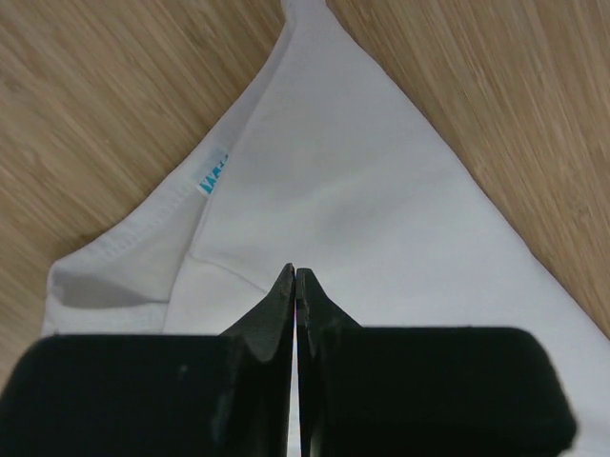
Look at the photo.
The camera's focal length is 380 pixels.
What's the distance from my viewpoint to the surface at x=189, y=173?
The depth is 171 mm.
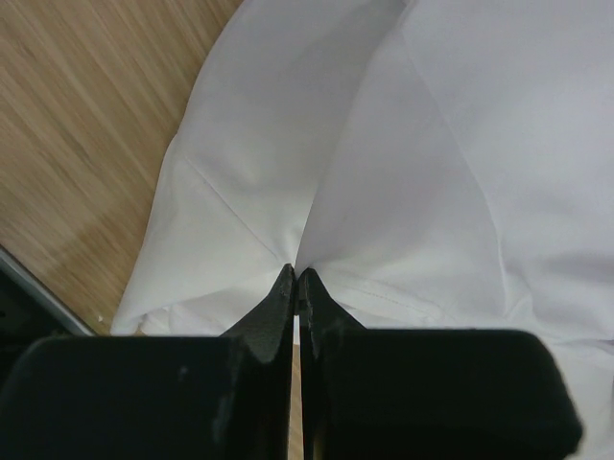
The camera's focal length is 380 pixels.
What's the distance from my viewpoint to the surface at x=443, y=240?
The depth is 230 mm.
